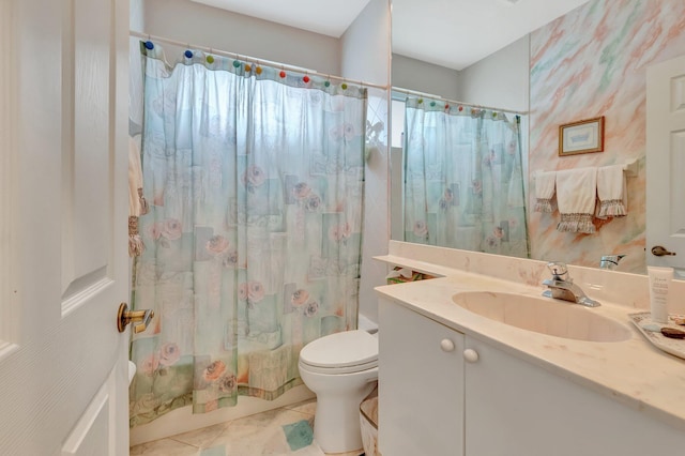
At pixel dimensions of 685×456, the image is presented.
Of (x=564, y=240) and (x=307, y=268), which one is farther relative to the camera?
(x=307, y=268)

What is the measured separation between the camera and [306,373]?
1438 millimetres

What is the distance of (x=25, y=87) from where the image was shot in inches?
13.0

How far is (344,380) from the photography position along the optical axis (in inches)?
54.9

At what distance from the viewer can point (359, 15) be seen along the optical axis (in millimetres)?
2098

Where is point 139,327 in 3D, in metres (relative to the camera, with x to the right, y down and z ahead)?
(-0.47, 0.23, 0.68)

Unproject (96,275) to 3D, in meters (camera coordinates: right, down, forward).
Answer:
(-0.45, 0.09, 0.55)

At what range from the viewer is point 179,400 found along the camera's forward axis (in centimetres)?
155

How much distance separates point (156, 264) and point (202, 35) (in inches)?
63.1

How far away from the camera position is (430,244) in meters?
1.54

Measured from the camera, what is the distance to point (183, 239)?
58.8 inches

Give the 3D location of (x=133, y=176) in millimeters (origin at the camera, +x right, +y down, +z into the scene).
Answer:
(-815, -202, 1158)

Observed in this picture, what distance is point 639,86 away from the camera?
817 millimetres

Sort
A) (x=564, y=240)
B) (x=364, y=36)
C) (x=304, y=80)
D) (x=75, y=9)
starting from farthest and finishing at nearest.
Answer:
(x=364, y=36)
(x=304, y=80)
(x=564, y=240)
(x=75, y=9)

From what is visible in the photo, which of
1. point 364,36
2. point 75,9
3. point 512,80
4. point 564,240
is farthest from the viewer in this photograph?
point 364,36

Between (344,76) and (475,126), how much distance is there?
138 cm

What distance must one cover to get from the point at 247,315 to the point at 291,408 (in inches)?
26.2

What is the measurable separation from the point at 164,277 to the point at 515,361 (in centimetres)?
150

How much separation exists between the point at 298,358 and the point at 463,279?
111 cm

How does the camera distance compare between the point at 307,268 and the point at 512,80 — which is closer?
the point at 512,80

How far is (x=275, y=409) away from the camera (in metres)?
1.78

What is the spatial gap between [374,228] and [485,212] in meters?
0.77

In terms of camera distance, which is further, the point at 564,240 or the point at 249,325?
the point at 249,325
